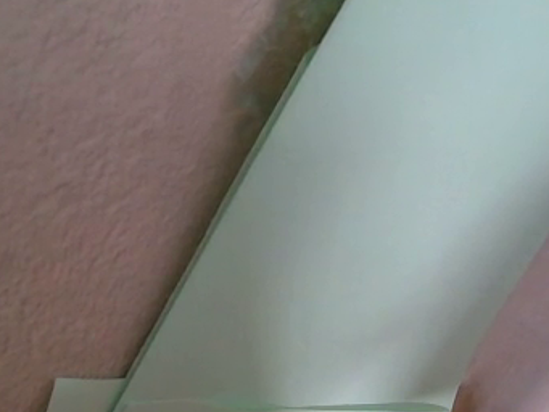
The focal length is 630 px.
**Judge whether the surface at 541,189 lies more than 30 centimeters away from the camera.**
Nope

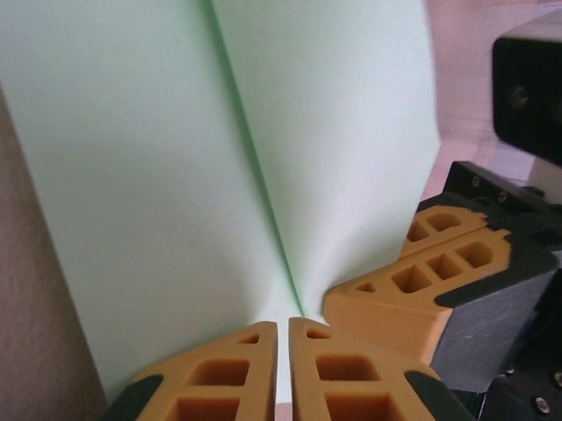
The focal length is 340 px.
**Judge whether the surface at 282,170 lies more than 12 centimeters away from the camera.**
Nope

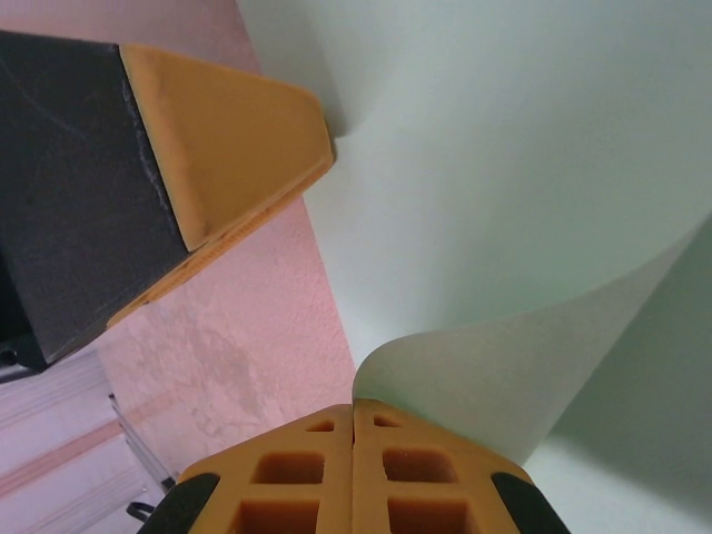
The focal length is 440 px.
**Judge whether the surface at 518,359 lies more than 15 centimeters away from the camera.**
Nope

